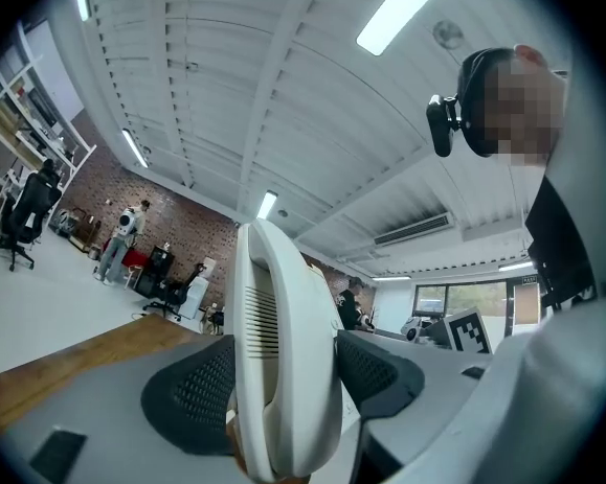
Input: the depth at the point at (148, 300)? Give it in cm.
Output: The point at (148, 300) sits about 207 cm away.
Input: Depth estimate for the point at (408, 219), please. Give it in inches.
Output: Maybe 95 in.
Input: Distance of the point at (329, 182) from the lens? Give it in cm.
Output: Approximately 235 cm.
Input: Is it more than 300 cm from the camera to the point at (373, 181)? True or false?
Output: False
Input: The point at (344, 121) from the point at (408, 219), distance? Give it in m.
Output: ~1.86 m
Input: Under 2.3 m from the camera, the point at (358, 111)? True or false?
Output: True
